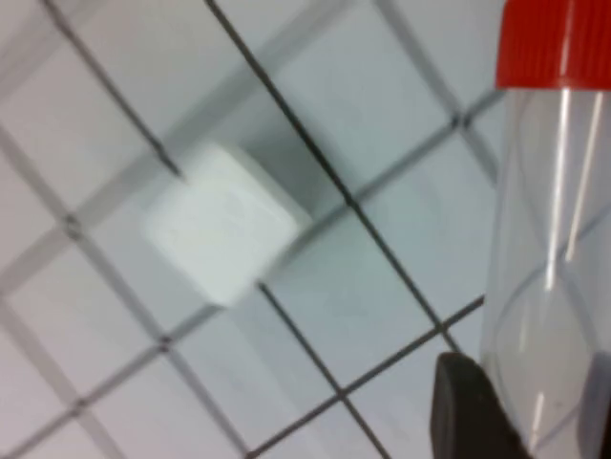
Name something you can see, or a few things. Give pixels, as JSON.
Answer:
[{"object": "clear test tube", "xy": [549, 238]}, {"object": "red cap", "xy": [558, 43]}]

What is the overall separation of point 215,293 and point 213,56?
79 millimetres

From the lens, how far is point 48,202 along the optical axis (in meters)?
0.207

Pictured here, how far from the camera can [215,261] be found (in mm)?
175

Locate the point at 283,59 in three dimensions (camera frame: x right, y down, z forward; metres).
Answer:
(-0.005, -0.058, 0.191)

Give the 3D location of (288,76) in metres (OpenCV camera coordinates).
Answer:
(-0.003, -0.053, 0.191)

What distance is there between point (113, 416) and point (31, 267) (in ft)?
0.206

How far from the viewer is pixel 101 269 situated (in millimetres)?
209

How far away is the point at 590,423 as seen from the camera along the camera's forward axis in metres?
0.111

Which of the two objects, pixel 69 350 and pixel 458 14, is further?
pixel 69 350

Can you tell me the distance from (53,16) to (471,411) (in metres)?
0.183

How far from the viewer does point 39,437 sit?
0.220m

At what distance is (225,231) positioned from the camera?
0.173 m

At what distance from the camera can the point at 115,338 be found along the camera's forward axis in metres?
0.212

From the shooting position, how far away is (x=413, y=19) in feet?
0.602

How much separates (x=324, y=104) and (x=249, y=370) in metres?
0.098
